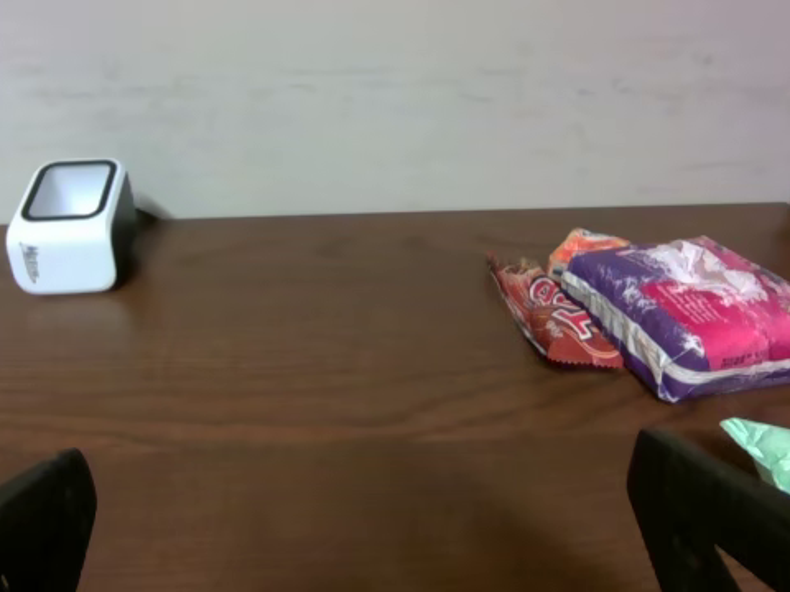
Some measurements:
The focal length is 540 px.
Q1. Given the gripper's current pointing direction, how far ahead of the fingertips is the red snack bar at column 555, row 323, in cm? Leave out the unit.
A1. 26.4

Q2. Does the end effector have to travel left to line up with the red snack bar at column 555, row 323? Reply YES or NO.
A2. NO

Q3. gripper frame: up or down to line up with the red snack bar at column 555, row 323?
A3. down

